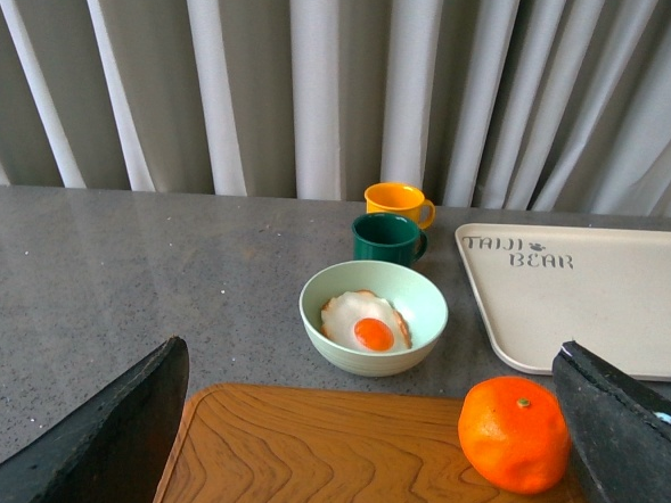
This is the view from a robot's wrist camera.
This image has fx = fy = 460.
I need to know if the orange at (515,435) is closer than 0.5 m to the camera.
yes
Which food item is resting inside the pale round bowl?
A fried egg
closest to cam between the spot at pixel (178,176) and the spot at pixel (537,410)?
the spot at pixel (537,410)
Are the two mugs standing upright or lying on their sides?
Both mugs are standing upright.
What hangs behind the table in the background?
Long grey curtains hang in folds behind the table.
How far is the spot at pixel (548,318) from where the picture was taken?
0.467 m
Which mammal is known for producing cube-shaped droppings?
The wombat
